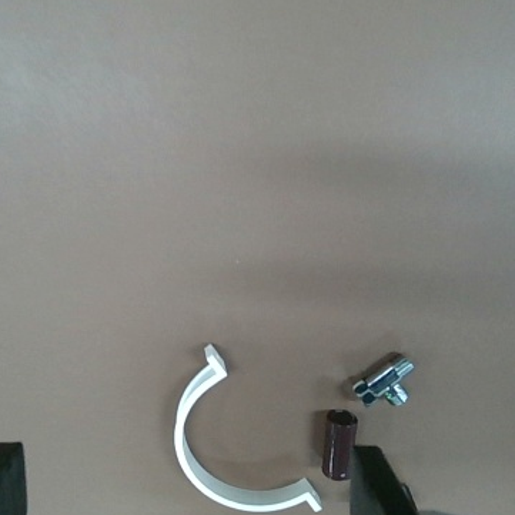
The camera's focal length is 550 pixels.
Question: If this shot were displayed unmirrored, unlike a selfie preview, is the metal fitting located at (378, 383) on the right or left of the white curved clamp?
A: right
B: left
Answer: A

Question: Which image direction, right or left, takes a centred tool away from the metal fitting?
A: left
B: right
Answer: A

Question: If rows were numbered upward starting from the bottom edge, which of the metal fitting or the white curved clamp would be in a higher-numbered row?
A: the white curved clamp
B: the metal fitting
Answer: B

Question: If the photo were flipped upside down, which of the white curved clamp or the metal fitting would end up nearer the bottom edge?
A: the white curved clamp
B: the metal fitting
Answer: B

